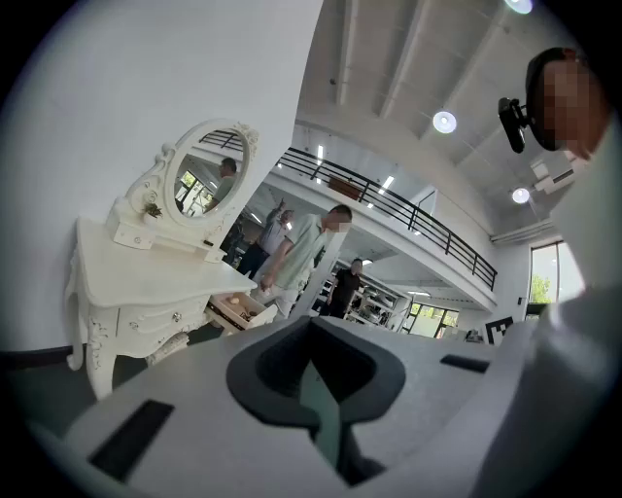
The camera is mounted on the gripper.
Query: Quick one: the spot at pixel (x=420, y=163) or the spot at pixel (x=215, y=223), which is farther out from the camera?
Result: the spot at pixel (x=420, y=163)
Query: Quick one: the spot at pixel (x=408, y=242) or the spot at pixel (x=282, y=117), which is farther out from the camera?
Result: the spot at pixel (x=408, y=242)
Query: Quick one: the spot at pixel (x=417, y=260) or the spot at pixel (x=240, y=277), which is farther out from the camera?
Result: the spot at pixel (x=417, y=260)
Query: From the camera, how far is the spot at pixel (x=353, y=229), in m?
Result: 3.3 m
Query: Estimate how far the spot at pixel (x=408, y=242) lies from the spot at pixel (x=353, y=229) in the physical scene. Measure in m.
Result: 1.3 m
